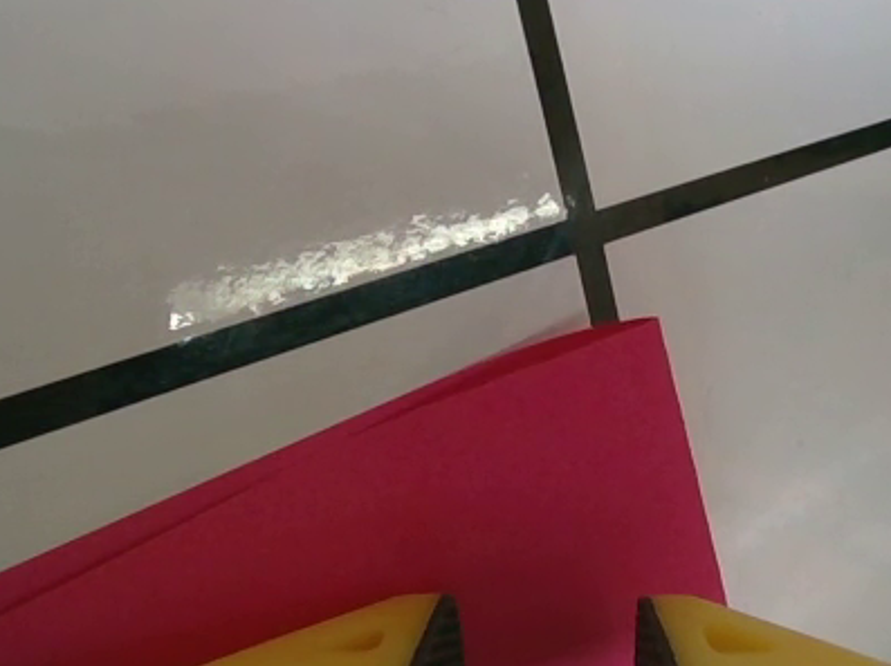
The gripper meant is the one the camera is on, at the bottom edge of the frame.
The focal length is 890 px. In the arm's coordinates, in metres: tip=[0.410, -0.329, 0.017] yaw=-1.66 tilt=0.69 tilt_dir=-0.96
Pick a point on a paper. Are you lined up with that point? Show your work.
Paper: at (492, 487)
Where the gripper would land if lowered straight down: (519, 618)
Gap right in the picture ≈ -0.004 m
Gap up in the picture ≈ 0.016 m
Picture right, in the arm's axes = (cos(yaw), sin(yaw)) = (cos(-1.66), sin(-1.66)) = (-0.089, -0.996)
Picture up, in the arm's axes = (-sin(yaw), cos(yaw)) = (0.996, -0.089)
Move = gap right × picture right + gap up × picture up = -0.004 × (-0.089, -0.996) + 0.016 × (0.996, -0.089) = (0.016, 0.003) m
New position = tip + move = (0.410, -0.329) + (0.016, 0.003) = (0.426, -0.326) m
Distance to move = √(0.016² + 0.003²) = 0.016 m
Lined up (within 0.02 m)? 0.016 < 0.02, so yes
